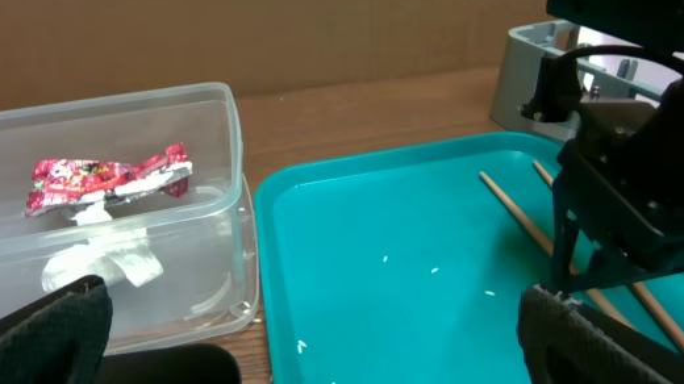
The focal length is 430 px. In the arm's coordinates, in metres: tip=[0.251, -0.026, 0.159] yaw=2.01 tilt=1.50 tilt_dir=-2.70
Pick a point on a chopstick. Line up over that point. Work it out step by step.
Chopstick: at (647, 299)
Spot straight below the gripper: below the image
Offset right in the image ~ 0.208 m
Offset up in the image ~ 0.122 m
Image right, in the arm's axes = (cos(yaw), sin(yaw)) = (cos(2.01), sin(2.01)) = (-0.425, 0.905)
Image up, in the arm's axes = (-sin(yaw), cos(yaw)) = (-0.905, -0.425)
Move = offset right * image right + offset up * image up = 0.208 * (-0.425, 0.905) + 0.122 * (-0.905, -0.425) = (-0.199, 0.136) m
New position = tip + move = (0.251, -0.026) + (-0.199, 0.136) = (0.052, 0.110) m
Length of the move = sqrt((-0.199)**2 + 0.136**2) = 0.241 m
Lined up to begin with (within 0.02 m)? 0.241 >= 0.02, so no
